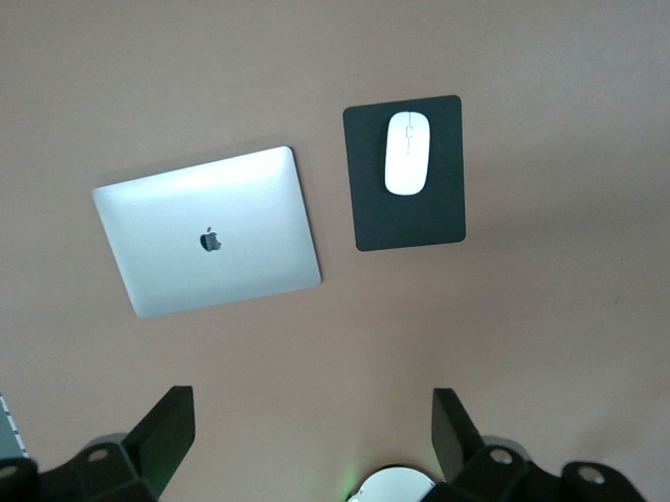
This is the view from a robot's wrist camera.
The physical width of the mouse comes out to 5.7 cm.
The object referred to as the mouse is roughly 11.4 cm long.
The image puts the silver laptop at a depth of 60.7 cm.
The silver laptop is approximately 20.9 cm in width.
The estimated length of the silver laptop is 30.5 cm.
